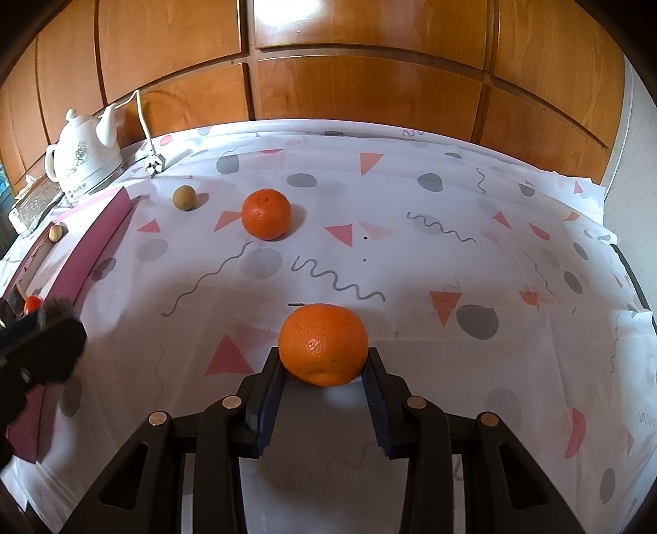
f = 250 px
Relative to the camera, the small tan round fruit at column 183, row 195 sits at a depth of 8.4 inches.
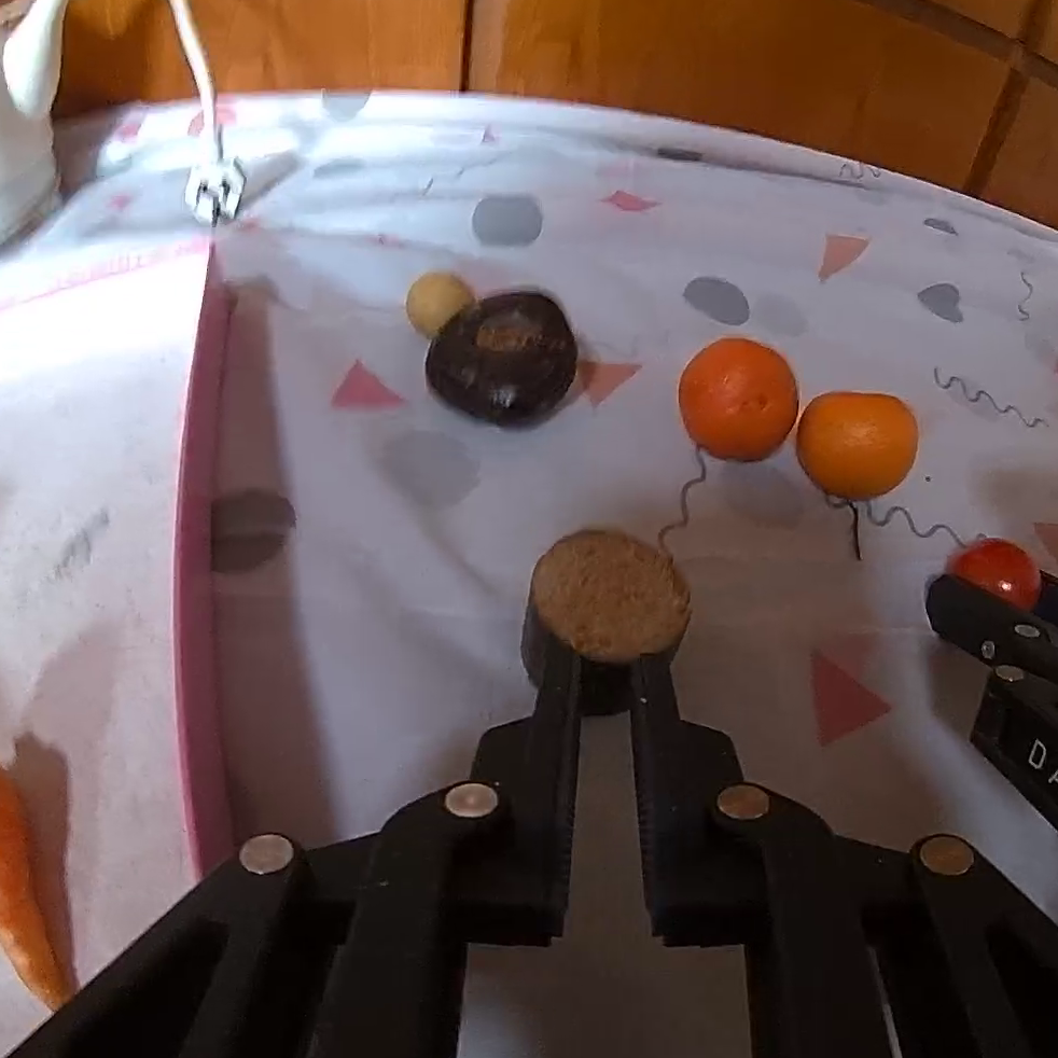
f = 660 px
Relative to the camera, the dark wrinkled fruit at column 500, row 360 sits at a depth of 7.7 inches.
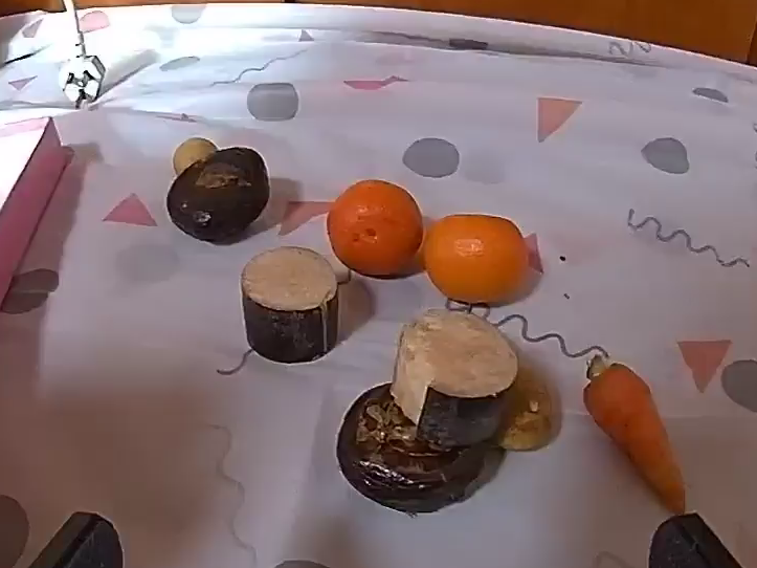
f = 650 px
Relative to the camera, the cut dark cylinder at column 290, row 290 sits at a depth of 8.8 inches.
